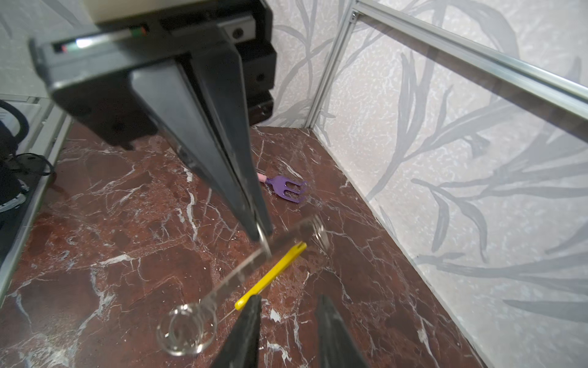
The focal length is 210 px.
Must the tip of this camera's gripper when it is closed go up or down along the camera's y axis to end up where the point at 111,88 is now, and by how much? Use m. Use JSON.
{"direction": "up", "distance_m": 0.087}

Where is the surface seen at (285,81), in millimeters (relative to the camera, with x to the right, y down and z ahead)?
(-4, -344, 730)

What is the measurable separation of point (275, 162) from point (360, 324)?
42.4cm

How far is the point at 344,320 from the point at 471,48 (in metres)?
0.527

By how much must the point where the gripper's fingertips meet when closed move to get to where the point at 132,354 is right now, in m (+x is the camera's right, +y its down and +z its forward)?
(-0.198, 0.154, 0.172)

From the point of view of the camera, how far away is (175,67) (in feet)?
0.274

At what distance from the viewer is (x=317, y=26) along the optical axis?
0.647 metres

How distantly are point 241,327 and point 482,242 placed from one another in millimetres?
551

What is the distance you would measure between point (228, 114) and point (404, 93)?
595 millimetres

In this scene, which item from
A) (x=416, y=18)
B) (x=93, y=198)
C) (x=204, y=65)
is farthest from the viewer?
(x=416, y=18)

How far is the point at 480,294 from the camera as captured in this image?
17.03 inches

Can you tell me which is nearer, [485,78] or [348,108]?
[485,78]

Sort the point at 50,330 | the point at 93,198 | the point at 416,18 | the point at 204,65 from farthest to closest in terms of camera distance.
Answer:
the point at 416,18, the point at 93,198, the point at 50,330, the point at 204,65

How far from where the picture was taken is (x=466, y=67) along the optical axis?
42.5 centimetres

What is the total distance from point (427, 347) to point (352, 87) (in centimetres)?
66.1

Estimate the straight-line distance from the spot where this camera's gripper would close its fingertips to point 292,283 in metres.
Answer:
0.321

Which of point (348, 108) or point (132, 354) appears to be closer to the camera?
point (132, 354)

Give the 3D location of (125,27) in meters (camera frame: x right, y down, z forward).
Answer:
(-0.067, -0.062, 0.086)

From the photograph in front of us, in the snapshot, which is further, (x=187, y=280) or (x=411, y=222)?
(x=411, y=222)

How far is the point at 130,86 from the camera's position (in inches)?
3.17

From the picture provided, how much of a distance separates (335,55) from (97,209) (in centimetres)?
76.3

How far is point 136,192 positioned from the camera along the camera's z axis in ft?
1.386

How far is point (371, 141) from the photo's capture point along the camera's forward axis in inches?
25.08

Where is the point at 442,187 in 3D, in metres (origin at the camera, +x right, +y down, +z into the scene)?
(0.364, 0.004, 0.482)

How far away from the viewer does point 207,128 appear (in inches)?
3.41

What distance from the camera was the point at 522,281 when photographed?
1.245ft

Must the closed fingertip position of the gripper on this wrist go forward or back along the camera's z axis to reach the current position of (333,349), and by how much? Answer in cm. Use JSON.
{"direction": "back", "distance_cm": 3.1}
